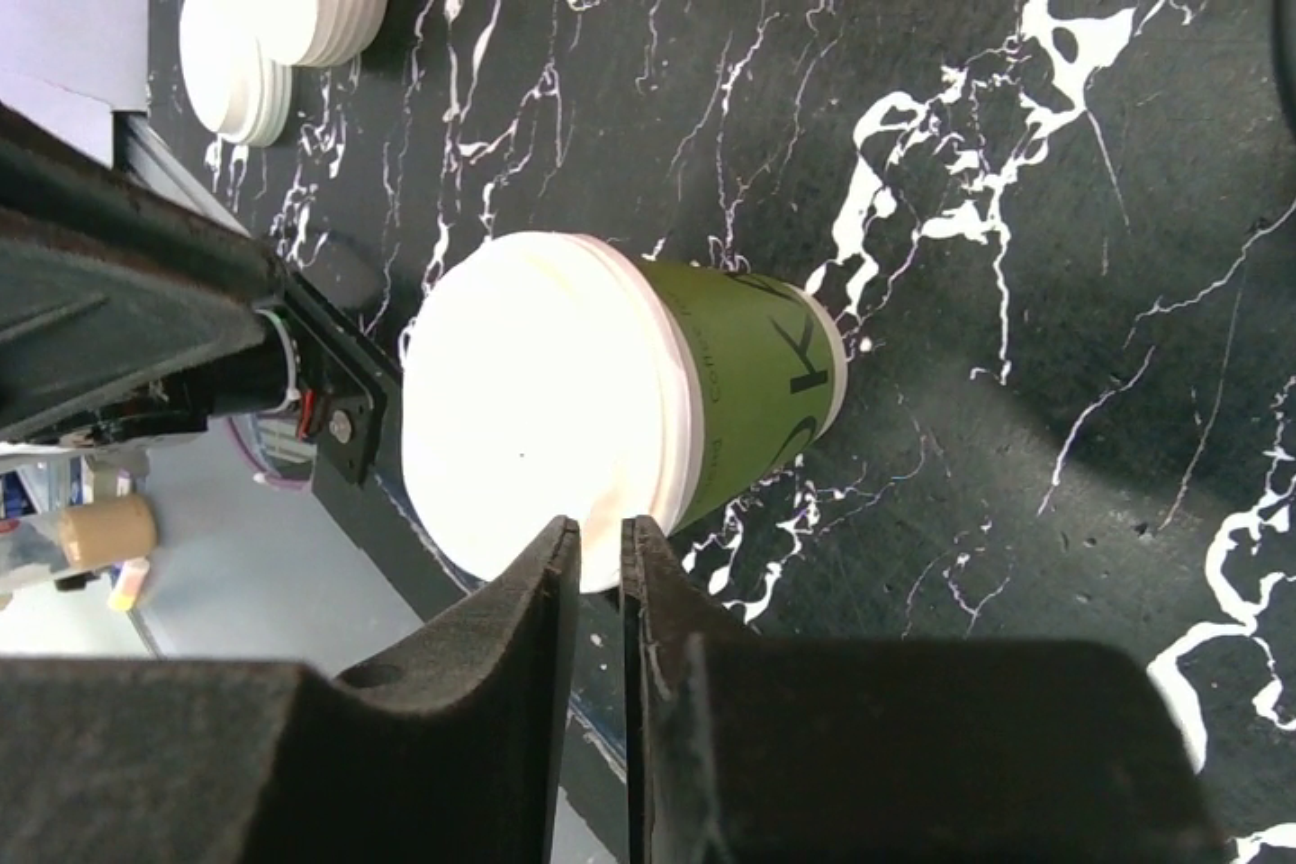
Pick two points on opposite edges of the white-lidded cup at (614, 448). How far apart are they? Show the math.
Real size ≈ 7.2 cm
Endpoints: (597, 589), (639, 262)
Apparent size = sqrt((639 - 597)^2 + (589 - 262)^2) = 330 px
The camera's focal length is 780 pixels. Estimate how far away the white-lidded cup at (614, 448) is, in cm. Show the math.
Distance = focal length * real size / apparent size = 780 * 7.2 / 330 = 17.0 cm
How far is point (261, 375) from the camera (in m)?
0.47
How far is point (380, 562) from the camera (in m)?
0.48
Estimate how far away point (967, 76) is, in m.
0.21
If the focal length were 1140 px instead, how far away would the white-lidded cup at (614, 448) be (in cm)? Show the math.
Distance = focal length * real size / apparent size = 1140 * 7.2 / 330 = 24.9 cm
